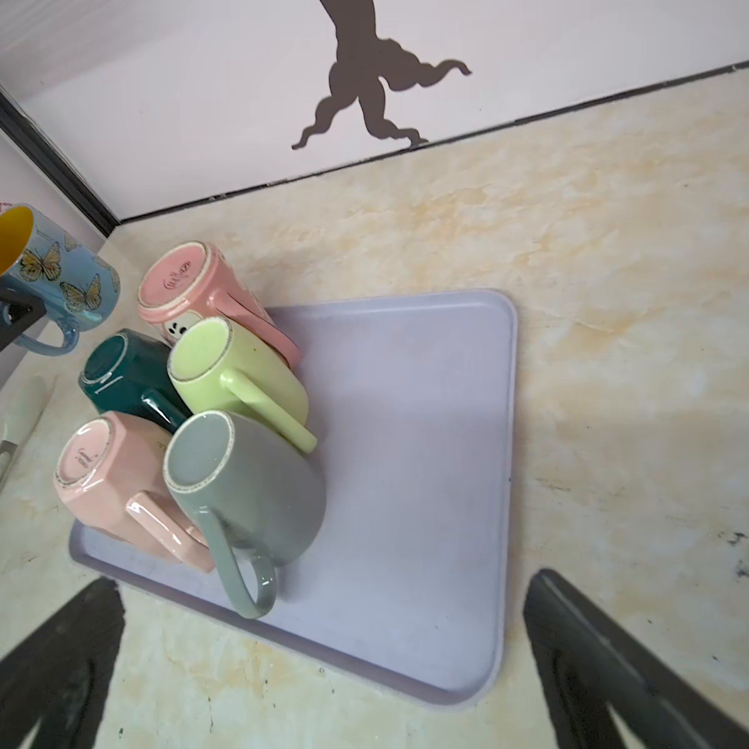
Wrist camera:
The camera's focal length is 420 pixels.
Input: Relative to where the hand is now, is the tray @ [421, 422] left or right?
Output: right
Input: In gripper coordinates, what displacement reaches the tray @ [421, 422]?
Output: Right: 7.2 cm, down: 9.6 cm, forward: 20.7 cm.
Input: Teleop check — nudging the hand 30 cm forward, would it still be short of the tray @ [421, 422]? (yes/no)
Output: No.
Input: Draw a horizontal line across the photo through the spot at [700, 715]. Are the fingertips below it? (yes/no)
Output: No.
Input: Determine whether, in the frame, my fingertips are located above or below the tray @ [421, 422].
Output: Below.
